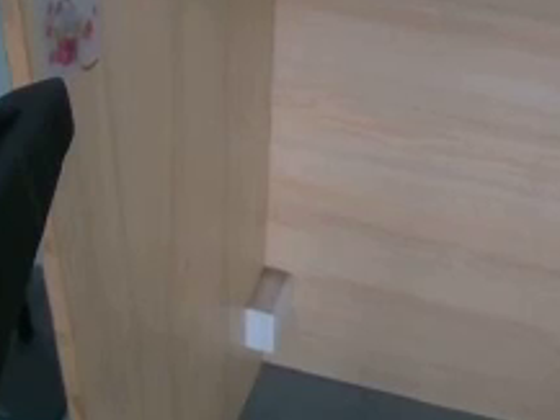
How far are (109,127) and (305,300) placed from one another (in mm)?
702

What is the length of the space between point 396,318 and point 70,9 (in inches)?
32.85

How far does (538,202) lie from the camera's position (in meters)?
1.043

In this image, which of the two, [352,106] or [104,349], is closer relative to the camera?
[104,349]

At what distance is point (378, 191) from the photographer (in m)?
1.106

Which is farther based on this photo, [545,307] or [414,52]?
[545,307]

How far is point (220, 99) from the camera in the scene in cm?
86.4

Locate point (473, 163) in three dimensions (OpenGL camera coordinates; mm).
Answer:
(235, 55, -1033)

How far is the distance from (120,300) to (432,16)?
0.450 m

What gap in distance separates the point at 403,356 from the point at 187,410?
0.388 m

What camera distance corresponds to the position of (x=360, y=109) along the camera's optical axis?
3.375 feet

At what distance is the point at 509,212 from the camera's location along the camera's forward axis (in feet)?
3.497

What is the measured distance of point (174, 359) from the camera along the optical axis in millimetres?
965

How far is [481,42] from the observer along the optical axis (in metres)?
0.921

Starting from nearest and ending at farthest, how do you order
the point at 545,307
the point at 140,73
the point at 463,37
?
the point at 140,73 < the point at 463,37 < the point at 545,307

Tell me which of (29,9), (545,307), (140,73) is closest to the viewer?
(29,9)

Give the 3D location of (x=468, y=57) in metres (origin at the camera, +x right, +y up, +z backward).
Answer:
(0.210, 0.169, -0.940)

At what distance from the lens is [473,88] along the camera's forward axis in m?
0.964

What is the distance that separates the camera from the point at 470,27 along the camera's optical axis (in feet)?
2.994

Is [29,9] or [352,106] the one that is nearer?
[29,9]

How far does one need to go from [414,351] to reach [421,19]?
565 millimetres

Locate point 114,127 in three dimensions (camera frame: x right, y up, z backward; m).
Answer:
(-0.126, 0.061, -0.647)

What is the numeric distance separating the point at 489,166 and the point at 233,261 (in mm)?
339
